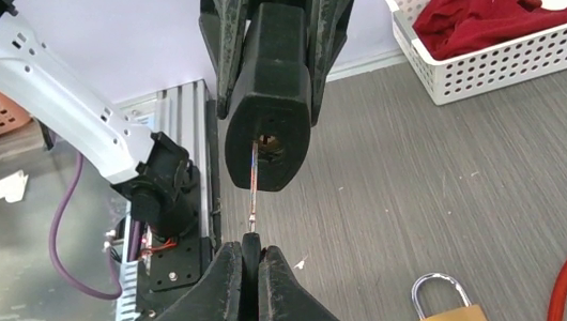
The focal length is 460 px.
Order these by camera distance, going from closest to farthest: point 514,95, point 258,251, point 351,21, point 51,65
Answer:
point 258,251
point 51,65
point 514,95
point 351,21

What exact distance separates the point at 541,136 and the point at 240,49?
54.8 centimetres

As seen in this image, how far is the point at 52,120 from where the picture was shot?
0.456 m

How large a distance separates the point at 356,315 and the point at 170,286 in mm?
231

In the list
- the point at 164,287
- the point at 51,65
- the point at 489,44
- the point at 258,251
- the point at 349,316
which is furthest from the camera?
the point at 489,44

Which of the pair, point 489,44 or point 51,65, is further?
point 489,44

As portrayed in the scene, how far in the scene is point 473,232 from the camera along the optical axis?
538 mm

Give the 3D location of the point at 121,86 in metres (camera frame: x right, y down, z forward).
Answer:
(-0.295, -0.134, 0.839)

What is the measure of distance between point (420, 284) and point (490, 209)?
129 mm

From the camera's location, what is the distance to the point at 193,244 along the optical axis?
59.9cm

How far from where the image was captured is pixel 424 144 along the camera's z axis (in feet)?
2.095

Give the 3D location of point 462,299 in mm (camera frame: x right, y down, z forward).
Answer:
(189, 147, 489)

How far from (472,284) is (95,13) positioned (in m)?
0.660

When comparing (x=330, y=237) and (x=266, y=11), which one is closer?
(x=266, y=11)

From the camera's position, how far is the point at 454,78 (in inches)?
25.19

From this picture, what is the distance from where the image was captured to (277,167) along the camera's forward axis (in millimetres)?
177

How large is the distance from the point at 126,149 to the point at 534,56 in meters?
0.533

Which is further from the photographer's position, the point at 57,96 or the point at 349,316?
the point at 349,316

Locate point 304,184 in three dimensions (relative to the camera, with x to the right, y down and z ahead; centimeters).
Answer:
(2.8, 3.4, 64.0)

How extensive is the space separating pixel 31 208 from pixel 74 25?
0.995 feet

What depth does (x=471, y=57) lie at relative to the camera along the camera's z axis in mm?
616

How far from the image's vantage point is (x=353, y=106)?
718 mm

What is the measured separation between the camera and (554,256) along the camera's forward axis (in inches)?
19.66
